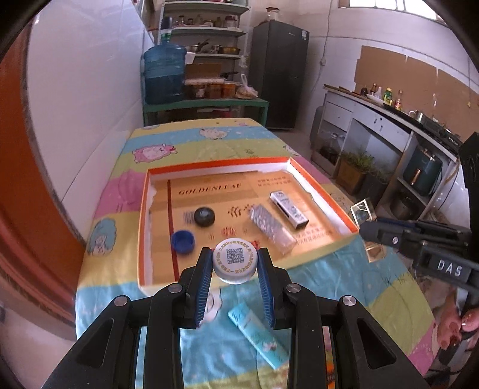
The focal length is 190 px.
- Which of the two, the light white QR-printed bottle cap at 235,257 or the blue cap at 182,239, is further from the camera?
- the blue cap
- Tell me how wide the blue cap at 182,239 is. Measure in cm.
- 3.0 cm
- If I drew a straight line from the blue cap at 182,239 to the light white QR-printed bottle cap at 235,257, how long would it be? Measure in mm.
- 131 mm
